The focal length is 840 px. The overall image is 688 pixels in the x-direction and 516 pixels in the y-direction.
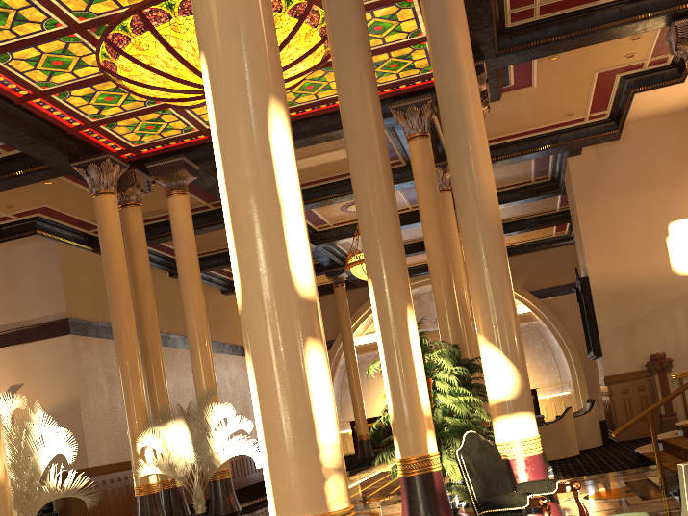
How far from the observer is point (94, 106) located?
12.0 metres

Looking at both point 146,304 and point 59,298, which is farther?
point 59,298

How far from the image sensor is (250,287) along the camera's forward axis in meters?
3.54

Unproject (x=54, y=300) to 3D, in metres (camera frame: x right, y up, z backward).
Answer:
(-5.75, -0.89, -16.92)

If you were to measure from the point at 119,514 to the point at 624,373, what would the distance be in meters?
10.7

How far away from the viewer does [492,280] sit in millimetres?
6712

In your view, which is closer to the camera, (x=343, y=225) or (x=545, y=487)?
(x=545, y=487)

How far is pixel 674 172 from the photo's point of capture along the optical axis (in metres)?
16.9

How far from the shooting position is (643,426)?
16233mm

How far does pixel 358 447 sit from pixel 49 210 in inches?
518

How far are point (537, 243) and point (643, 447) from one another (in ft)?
52.5

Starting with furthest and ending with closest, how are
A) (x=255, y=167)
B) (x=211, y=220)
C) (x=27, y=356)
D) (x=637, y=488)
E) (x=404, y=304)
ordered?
(x=211, y=220)
(x=27, y=356)
(x=637, y=488)
(x=404, y=304)
(x=255, y=167)

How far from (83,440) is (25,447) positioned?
8.71m

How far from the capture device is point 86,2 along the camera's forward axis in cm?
946

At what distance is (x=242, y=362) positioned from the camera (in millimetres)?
26374

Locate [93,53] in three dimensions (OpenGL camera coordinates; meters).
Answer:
(-3.02, 2.40, -10.56)

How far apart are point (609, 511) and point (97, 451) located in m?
11.7

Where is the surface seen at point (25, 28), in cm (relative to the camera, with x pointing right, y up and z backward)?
(-352, 248, -976)

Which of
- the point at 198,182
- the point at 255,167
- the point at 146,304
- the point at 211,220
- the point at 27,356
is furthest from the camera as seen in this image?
the point at 211,220

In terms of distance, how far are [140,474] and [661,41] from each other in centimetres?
1015

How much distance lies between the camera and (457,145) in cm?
697

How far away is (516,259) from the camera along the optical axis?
28.5 metres

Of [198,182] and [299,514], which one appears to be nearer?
[299,514]
